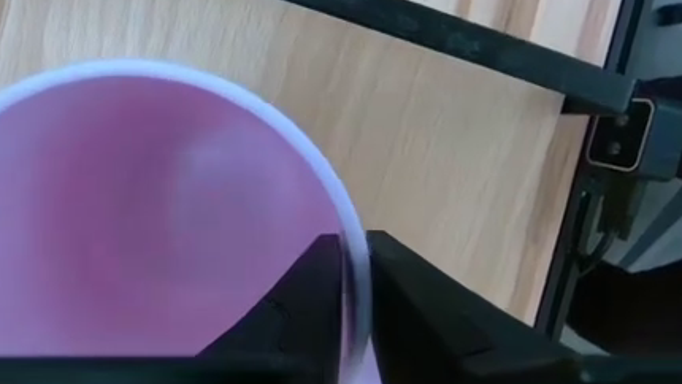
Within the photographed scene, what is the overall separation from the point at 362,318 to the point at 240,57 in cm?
11.0

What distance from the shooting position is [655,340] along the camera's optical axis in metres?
0.75

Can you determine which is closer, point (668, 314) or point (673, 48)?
point (668, 314)

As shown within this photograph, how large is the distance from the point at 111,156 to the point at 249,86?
61mm

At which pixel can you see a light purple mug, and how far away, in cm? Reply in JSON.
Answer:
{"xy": [107, 240], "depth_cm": 14.0}

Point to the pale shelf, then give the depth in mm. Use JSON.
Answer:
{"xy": [424, 113], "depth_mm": 185}

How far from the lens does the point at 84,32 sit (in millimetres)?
162

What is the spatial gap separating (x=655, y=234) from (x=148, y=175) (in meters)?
1.35

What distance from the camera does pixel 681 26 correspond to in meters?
1.24

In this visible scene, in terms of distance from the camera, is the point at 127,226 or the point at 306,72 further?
the point at 306,72

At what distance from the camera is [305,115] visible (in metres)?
0.18

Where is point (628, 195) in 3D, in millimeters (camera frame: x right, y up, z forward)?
(173, -2, 323)

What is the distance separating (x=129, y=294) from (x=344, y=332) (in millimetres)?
77

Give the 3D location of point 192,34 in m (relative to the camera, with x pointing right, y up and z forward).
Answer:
(-0.050, 0.053, 0.168)

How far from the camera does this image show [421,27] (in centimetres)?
13.7

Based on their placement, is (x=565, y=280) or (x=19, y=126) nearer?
(x=19, y=126)

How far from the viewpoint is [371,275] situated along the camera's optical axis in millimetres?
95

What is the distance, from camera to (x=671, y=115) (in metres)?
0.30

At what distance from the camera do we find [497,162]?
0.19m
